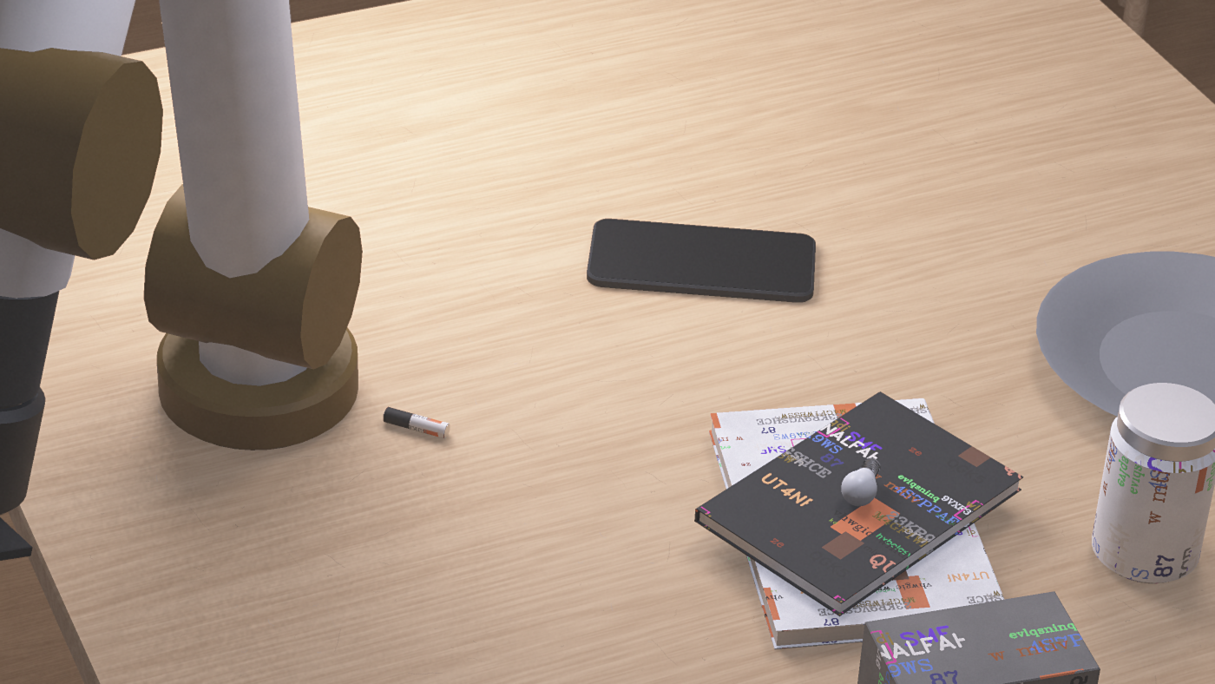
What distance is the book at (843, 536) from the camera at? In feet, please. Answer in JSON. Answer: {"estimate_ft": 6.2}
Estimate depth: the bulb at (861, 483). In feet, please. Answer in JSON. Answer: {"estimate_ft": 6.2}
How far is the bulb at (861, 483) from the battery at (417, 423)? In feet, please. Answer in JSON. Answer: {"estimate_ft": 1.0}
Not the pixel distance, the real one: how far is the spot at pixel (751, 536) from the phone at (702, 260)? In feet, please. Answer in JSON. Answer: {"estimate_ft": 1.1}
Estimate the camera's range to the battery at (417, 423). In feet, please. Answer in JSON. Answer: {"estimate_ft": 6.5}
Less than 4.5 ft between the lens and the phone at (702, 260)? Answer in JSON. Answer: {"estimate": false}
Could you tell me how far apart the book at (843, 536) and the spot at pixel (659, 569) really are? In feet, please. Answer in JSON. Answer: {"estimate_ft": 0.4}
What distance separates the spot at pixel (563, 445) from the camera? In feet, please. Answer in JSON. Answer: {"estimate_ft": 6.5}
